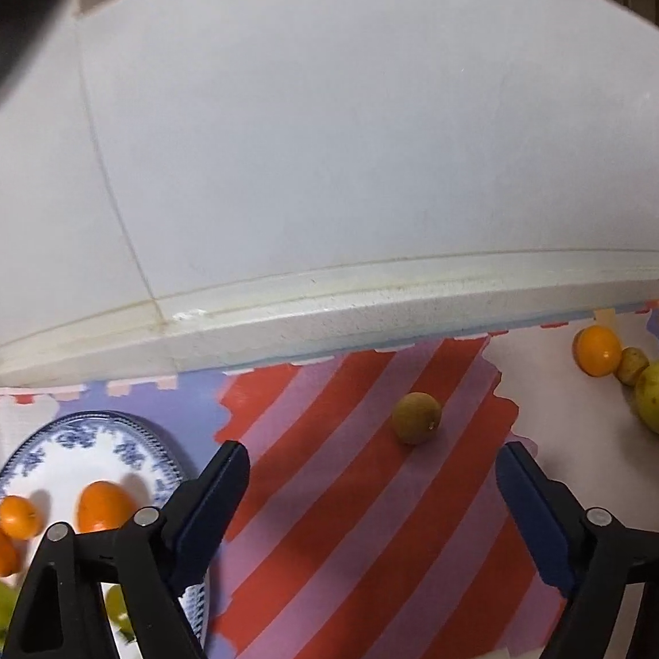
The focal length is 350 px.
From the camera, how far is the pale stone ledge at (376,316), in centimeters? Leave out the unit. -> 21.5
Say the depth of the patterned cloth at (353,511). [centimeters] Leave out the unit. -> 16.2
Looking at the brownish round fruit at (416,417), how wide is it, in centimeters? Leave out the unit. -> 2.5
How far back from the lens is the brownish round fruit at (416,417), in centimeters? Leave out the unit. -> 17.7
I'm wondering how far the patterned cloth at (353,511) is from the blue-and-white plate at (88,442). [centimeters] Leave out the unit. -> 18.2
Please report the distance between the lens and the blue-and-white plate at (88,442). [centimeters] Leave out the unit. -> 17.5
